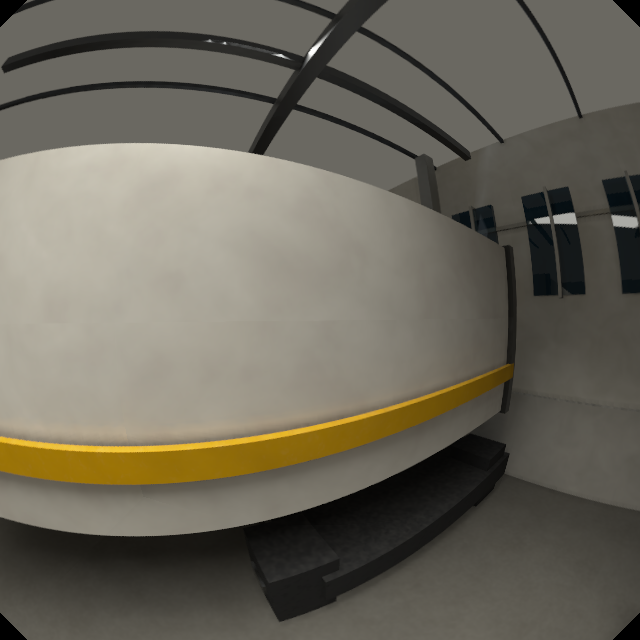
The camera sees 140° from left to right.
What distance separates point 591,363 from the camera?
5.397 ft

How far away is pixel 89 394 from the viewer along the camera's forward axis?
54.7cm

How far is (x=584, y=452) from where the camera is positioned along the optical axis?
1494mm

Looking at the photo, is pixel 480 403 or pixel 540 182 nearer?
pixel 480 403

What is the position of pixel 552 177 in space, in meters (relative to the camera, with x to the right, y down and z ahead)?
(2.713, -1.663, 1.852)

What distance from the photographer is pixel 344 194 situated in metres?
0.971

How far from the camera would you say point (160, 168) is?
0.634 metres

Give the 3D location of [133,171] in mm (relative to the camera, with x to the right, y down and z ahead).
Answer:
(-596, -475, 589)

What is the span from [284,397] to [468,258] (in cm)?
136.8

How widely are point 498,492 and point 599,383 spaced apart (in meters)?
1.657

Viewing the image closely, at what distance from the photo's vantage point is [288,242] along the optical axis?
2.826 ft

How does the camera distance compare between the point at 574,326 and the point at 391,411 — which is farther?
the point at 574,326

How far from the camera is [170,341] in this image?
2.240 feet

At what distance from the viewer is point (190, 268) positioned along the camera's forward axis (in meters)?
0.708

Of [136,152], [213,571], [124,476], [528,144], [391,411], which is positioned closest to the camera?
[124,476]

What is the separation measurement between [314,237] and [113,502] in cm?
121.7

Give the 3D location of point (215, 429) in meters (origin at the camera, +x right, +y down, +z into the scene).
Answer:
(-0.336, 0.352, 0.745)

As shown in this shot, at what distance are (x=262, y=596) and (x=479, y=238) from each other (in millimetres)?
3021

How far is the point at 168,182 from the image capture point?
2.143ft

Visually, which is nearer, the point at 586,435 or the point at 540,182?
the point at 586,435

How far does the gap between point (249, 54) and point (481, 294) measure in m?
2.594

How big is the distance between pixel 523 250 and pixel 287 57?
3.182 meters

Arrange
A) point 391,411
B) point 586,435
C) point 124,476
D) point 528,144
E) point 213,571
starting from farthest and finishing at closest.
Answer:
point 528,144 → point 586,435 → point 213,571 → point 391,411 → point 124,476
